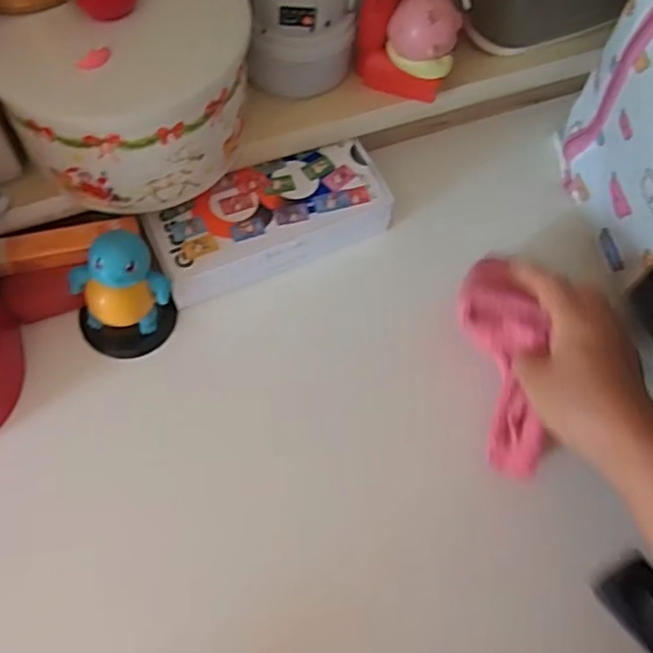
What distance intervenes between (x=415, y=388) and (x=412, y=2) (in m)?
0.285

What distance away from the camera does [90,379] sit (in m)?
0.480

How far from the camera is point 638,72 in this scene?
43.0cm

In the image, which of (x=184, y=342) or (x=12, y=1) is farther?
(x=184, y=342)

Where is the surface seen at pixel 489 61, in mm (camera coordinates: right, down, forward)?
(132, -217, 528)

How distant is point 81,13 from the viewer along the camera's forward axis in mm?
366

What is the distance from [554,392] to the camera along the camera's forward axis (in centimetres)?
40.8

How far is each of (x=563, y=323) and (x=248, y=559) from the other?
28.2 centimetres

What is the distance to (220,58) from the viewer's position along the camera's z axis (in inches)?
15.07

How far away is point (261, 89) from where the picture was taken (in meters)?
0.489

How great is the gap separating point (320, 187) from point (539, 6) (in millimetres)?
210

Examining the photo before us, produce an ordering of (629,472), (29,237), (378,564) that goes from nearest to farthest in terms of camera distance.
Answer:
(629,472), (29,237), (378,564)

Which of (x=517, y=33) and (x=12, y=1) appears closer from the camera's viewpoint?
(x=12, y=1)

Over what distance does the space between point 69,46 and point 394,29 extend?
0.740 feet

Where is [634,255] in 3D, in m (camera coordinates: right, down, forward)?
(0.217, -0.051, 0.473)

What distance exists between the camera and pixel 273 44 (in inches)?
17.96

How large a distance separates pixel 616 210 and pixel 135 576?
17.09 inches

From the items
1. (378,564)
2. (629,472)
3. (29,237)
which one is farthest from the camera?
(378,564)

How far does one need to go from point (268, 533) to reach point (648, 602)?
255 mm

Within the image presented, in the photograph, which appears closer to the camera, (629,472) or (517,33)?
(629,472)

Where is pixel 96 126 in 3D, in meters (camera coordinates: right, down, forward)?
(-0.136, -0.118, 0.370)

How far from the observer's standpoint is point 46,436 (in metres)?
0.465

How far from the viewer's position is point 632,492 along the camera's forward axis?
36.7 centimetres
